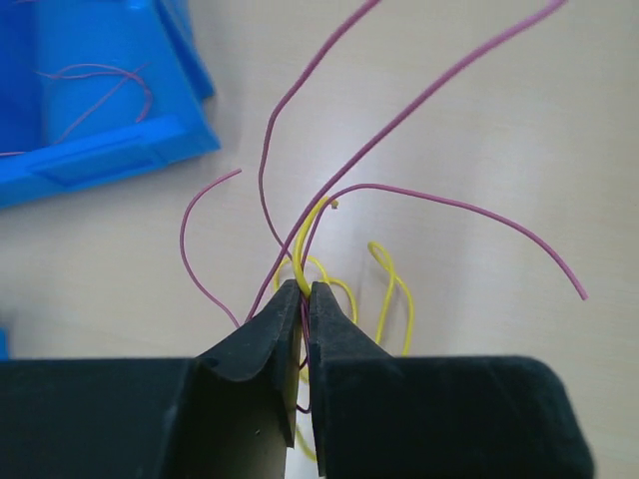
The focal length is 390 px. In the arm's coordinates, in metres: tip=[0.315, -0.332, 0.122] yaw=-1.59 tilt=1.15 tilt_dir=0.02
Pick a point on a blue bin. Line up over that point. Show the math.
Blue bin: at (47, 35)
Spot straight below the gripper: (329, 312)
Error right in the picture ~ -0.227 m
Error up in the picture ~ 0.226 m
Picture right, in the arm's axes = (cos(yaw), sin(yaw)) = (cos(-1.59), sin(-1.59)) = (-0.019, -1.000)
Picture up, in the arm's axes = (-sin(yaw), cos(yaw)) = (1.000, -0.019)
Move = error right * picture right + error up * picture up = -0.227 * (-0.019, -1.000) + 0.226 * (1.000, -0.019) = (0.230, 0.223) m
Goal = tip + move = (0.315, -0.332) + (0.230, 0.223) = (0.545, -0.109) m
Distance to move = sqrt(0.230**2 + 0.223**2) = 0.320 m
Lined up before moving (within 0.02 m)? 0.320 >= 0.02, so no
